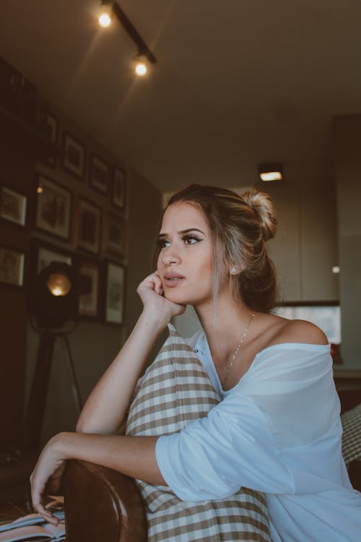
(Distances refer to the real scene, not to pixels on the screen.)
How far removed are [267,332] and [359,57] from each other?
2.67m

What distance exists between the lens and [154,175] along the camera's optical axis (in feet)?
18.8

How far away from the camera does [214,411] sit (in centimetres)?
102

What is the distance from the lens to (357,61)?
3.42 m

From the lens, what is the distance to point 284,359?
1.12 m

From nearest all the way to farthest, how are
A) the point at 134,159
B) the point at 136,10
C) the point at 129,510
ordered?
the point at 129,510
the point at 136,10
the point at 134,159

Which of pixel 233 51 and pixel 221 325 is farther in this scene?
pixel 233 51

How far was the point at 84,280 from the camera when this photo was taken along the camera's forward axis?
3842 millimetres

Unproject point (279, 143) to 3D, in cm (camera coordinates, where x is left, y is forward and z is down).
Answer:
(-89, 482, -115)

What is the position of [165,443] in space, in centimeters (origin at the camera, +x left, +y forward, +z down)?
(3, 100, 32)

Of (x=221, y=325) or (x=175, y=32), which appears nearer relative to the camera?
(x=221, y=325)

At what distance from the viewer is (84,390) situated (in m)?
4.52

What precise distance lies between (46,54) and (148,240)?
2.80 m

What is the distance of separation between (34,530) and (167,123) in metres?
3.69

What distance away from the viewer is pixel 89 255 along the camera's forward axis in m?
4.56

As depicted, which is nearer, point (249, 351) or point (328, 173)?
point (249, 351)

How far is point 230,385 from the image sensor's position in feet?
4.56

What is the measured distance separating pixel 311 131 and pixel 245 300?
11.0 ft

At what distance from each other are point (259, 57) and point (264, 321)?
244cm

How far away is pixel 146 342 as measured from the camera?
141 centimetres

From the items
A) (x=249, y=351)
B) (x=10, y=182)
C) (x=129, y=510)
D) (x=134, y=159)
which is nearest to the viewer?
(x=129, y=510)

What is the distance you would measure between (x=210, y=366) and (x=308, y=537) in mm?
507

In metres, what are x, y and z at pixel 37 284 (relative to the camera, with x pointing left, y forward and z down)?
(0.91, 3.42, 0.09)
